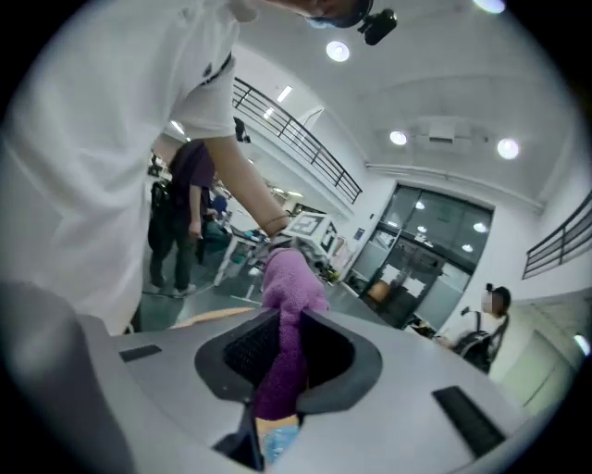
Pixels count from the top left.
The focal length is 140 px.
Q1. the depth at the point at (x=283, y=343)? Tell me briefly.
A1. Roughly 9 cm.

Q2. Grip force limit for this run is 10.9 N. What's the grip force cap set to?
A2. 10.9 N

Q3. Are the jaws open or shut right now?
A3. Partly closed, around the purple item

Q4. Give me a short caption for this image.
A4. Fisheye wrist view of a purple fuzzy item at the gripper, with people in a bright indoor space behind.

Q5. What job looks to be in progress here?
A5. Someone seems to be handling a soft purple item with a hand-held gripper.

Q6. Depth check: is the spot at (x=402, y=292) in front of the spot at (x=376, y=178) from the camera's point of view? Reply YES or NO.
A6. YES

